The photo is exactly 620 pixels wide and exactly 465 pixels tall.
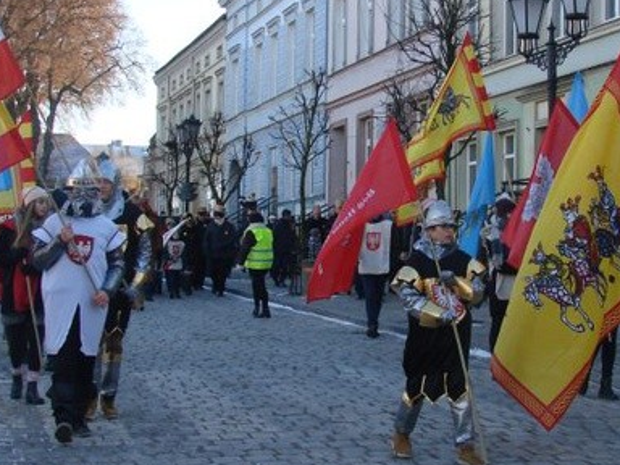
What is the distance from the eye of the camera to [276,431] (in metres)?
9.04

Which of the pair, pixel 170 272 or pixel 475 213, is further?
pixel 170 272

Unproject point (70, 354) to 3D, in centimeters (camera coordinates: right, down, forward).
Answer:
(-163, 83, 846)

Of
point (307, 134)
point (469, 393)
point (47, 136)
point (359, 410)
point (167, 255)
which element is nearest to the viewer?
point (469, 393)

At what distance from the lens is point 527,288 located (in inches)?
321

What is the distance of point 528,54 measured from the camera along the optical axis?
53.4 feet

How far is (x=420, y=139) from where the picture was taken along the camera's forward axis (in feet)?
42.7

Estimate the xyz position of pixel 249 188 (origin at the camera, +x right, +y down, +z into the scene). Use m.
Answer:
(-2.71, -1.99, 55.36)

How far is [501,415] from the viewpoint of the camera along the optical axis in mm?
9978

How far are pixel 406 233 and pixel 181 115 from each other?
5324 centimetres

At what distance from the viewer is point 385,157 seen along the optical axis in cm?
1038

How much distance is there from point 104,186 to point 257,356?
5337 millimetres

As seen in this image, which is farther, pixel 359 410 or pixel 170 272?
pixel 170 272

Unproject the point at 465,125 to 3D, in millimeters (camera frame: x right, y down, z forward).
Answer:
(1635, -1127, 12871)

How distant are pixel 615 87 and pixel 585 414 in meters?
3.00

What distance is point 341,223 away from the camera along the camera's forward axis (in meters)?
10.2

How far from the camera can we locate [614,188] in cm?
833

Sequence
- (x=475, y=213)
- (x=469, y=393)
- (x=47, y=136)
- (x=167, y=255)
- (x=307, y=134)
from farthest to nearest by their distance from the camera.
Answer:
(x=47, y=136) > (x=307, y=134) > (x=167, y=255) > (x=475, y=213) > (x=469, y=393)

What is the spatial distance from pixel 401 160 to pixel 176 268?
14.1 metres

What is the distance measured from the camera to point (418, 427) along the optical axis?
9349 mm

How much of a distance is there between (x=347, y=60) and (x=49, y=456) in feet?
113

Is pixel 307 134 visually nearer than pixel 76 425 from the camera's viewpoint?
No

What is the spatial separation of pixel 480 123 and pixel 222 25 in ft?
168
